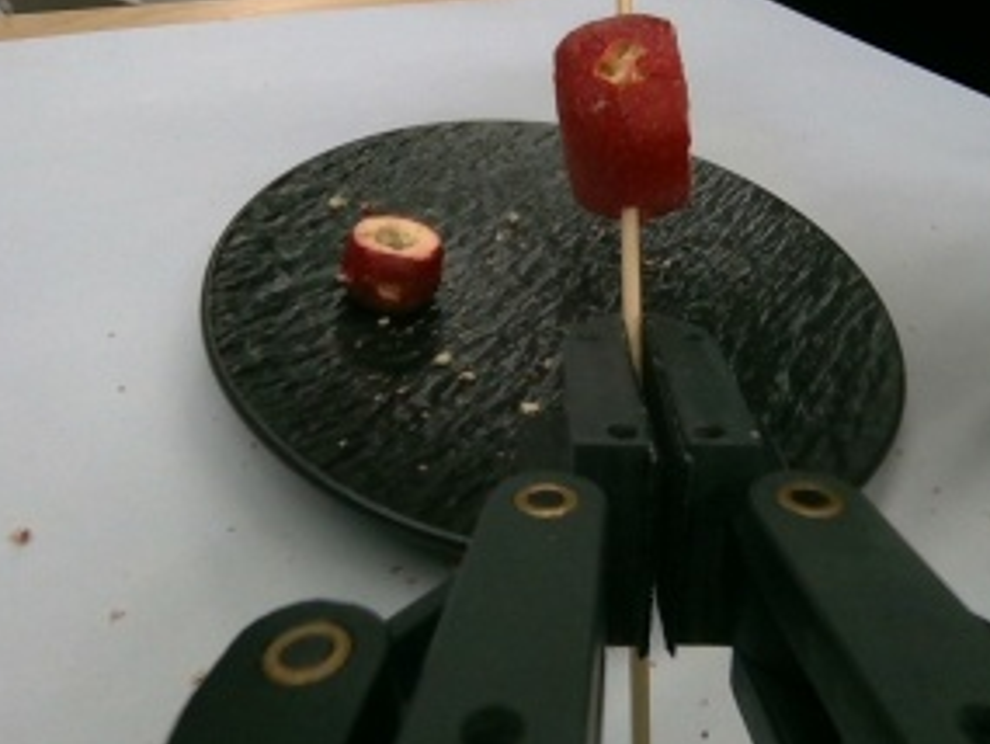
Please determine how far apart the red fruit chunk at (x=394, y=245) and the round black plate at (x=390, y=398) are. In inches, please.

Best guess: 2.1 inches.

I'm wondering whether the red fruit chunk at (x=394, y=245) is less wide than 2 inches.

yes

